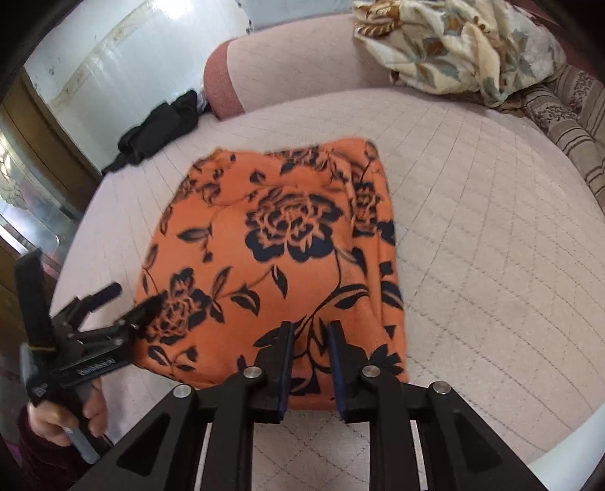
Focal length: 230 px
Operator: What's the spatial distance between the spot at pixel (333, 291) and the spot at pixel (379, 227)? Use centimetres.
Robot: 7.0
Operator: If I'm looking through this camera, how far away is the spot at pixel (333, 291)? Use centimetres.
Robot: 13.3
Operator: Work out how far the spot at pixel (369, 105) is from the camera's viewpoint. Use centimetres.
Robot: 32.8
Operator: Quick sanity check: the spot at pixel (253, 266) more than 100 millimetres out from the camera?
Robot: yes
